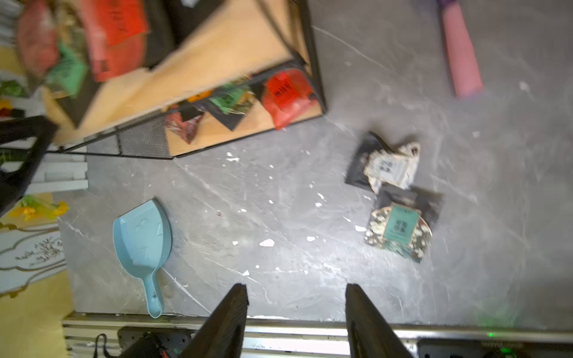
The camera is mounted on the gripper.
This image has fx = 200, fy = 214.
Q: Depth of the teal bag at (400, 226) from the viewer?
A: 28.1 cm.
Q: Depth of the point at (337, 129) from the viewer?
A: 29.9 cm.
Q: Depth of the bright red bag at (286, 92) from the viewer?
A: 29.1 cm.
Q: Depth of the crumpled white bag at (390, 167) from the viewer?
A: 27.4 cm.
